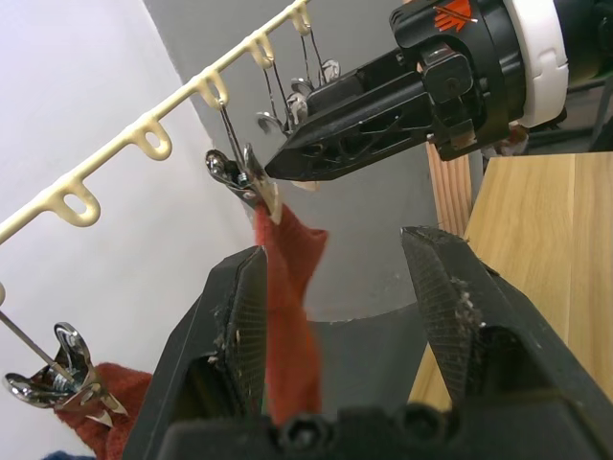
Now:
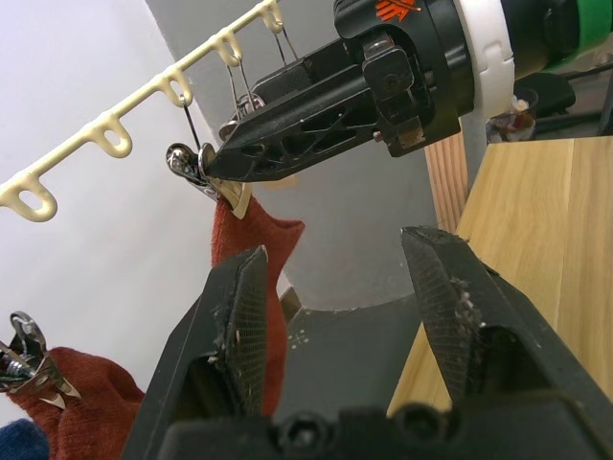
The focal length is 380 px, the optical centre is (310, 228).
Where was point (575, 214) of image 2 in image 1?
[580, 228]
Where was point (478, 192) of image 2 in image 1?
[482, 205]
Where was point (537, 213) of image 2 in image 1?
[542, 227]
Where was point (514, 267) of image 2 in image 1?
[522, 281]
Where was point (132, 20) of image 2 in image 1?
[133, 29]
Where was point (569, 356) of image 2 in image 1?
on the gripper
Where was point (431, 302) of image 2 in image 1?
on the gripper
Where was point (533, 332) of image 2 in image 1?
on the gripper
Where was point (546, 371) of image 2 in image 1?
on the gripper
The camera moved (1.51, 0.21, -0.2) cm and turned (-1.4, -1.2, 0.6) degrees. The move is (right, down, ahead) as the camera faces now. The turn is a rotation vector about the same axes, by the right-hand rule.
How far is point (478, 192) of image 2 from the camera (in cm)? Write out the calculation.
Match in image 1: (482, 205)
Lens distortion: small
Corrected for the turn = (482, 205) rotated by (1.4, 1.2, -0.6) degrees = (492, 194)
Parallax in x = 492 − 478 = 14 px
Pixels from centre = 492 − 310 = 182 px
Depth = (focal length × move right − pixels from centre × move ahead) / parallax = (380 × 1.51 − 182 × (-0.2)) / 14 = (573.8 − (-36.4)) / 14 = 610.2 / 14 = 43.6 cm
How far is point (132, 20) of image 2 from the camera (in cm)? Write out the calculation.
Match in image 1: (133, 29)
Lens distortion: small
Corrected for the turn = (133, 29) rotated by (1.4, 1.2, -0.6) degrees = (138, 21)
Parallax in x = 138 − 132 = 6 px, too small to triangulate
Depth by eye ≈ 82.8 cm
